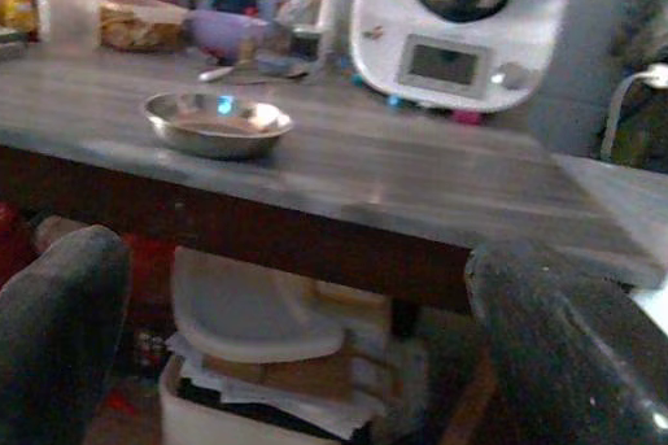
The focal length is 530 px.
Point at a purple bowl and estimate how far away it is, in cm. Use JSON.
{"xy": [219, 33], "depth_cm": 80.9}
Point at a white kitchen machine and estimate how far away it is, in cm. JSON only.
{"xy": [461, 3], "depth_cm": 70.3}
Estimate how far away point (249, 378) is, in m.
0.798
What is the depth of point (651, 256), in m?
0.383
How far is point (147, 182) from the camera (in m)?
0.406
